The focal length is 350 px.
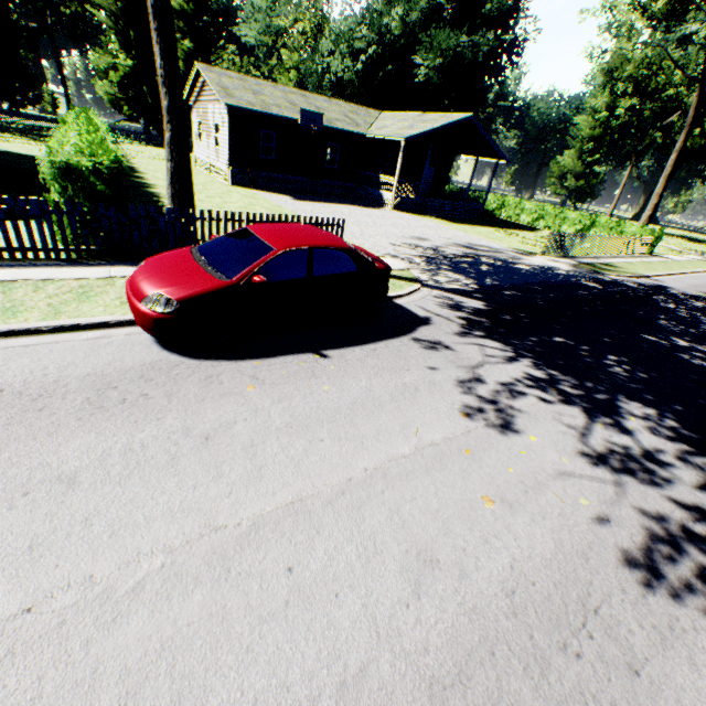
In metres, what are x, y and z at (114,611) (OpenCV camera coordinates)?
(-1.71, 1.86, 2.53)

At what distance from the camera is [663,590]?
3336mm

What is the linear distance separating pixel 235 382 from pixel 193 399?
0.64 metres

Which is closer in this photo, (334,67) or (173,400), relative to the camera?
(173,400)

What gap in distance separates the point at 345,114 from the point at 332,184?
551cm

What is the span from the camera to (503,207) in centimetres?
3416

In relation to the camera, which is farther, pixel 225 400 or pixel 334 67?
pixel 334 67

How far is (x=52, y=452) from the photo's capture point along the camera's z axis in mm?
3596

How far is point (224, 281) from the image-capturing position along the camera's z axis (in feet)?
18.1

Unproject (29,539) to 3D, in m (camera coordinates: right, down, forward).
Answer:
(-2.62, 1.51, 2.86)

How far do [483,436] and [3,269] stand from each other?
930 cm

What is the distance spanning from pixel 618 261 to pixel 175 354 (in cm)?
2408

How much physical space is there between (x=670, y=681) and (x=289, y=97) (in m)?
31.5

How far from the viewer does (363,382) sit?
561cm

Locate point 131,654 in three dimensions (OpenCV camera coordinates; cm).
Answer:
(-147, 201, 235)

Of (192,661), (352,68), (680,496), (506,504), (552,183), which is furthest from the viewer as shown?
(552,183)

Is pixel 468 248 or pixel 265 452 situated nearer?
pixel 265 452

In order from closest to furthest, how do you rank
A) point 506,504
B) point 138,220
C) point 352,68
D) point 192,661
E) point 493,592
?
point 192,661 < point 493,592 < point 506,504 < point 138,220 < point 352,68

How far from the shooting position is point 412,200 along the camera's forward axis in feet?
85.6

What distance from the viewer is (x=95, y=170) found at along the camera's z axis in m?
7.52

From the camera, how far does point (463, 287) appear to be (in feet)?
36.5

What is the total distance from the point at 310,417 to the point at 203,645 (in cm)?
257

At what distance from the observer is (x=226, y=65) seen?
196ft
